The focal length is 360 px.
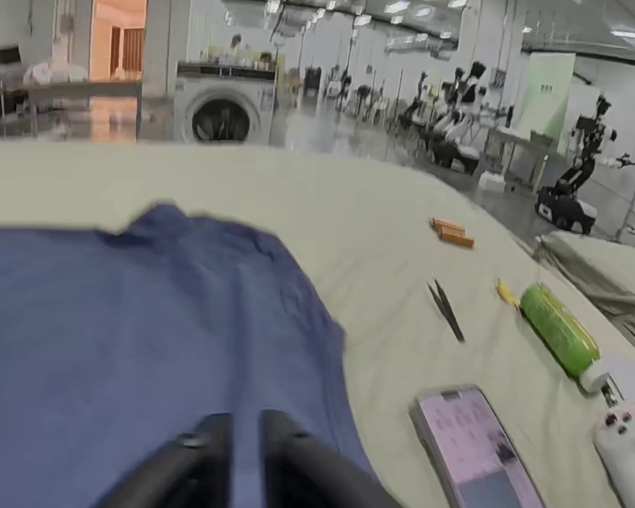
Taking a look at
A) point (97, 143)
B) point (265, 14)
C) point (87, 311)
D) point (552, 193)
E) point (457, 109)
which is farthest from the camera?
point (265, 14)

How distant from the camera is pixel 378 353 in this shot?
0.350m

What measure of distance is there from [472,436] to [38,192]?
30.04 inches

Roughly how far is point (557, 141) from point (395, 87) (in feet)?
14.445

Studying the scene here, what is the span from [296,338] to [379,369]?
8.6 cm

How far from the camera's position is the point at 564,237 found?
53.48 inches

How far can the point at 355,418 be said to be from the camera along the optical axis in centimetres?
27.5

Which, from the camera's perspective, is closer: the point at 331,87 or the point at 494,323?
the point at 494,323

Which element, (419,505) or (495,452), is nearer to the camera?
(419,505)

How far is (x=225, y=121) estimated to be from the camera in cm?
206.0

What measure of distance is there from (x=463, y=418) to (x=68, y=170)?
0.855 meters

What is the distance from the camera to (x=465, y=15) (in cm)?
582.2

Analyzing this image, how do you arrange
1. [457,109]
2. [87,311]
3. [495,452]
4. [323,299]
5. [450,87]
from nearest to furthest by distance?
[495,452]
[87,311]
[323,299]
[457,109]
[450,87]

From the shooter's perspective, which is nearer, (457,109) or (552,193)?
(552,193)

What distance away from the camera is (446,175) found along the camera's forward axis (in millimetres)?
4354

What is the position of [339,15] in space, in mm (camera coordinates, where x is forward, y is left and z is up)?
(6891, -692, 5284)

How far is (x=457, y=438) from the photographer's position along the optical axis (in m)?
0.260

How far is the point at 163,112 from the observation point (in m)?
5.172

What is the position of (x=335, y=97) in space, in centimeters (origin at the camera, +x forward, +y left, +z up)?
(763.0, -48.7, 352.0)

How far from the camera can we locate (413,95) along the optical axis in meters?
7.657

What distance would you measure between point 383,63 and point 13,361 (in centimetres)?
855.9

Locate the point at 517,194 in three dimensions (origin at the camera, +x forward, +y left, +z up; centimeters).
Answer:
(442.8, -275.6, 80.2)

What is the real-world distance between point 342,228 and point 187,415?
16.98 inches
